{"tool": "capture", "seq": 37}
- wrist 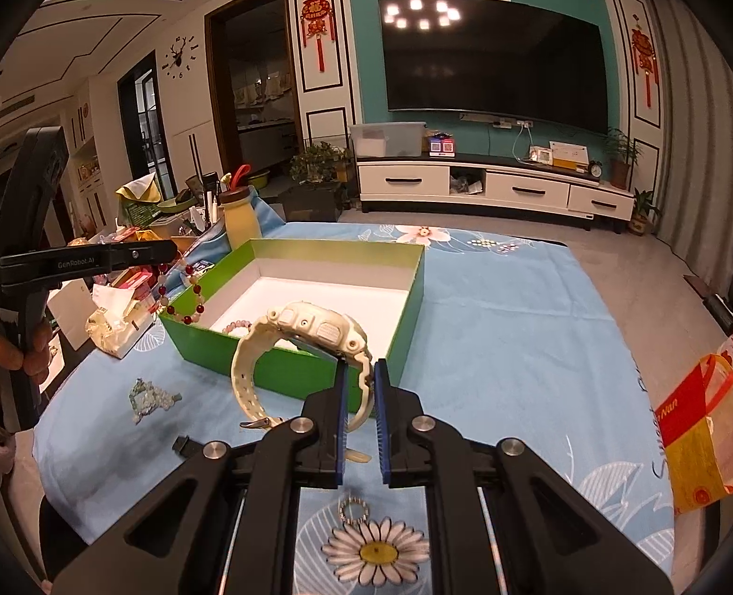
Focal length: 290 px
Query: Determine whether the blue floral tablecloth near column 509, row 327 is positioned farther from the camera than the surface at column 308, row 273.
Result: Nope.
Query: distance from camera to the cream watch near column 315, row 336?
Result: The cream watch near column 315, row 336 sits about 11.3 centimetres away.
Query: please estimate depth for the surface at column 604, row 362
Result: Maybe 25.1 centimetres.
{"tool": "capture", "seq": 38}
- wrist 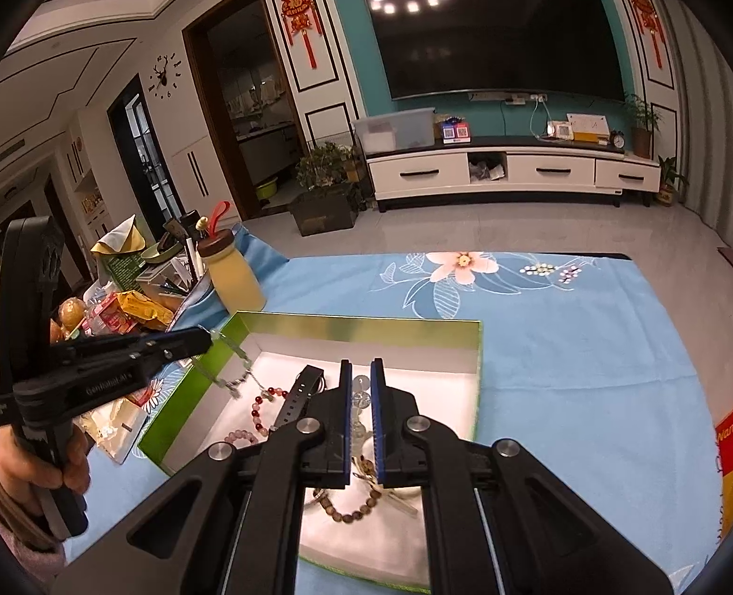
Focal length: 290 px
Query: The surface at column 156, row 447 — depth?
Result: Close to 20.4 centimetres.
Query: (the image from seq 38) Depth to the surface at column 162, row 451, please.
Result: Around 21.0 centimetres.
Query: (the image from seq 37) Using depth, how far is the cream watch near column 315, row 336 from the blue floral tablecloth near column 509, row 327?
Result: It comes to 28.9 centimetres.
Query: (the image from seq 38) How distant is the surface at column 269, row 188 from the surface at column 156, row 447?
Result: Around 326.1 centimetres, point to point.
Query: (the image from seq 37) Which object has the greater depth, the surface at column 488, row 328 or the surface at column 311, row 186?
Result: The surface at column 311, row 186 is farther.
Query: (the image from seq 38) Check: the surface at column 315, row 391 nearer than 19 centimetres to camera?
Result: Nope.
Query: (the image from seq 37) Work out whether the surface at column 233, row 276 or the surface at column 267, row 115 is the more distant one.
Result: It's the surface at column 267, row 115.
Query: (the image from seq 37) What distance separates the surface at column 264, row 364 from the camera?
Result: The surface at column 264, row 364 sits about 24.7 centimetres away.
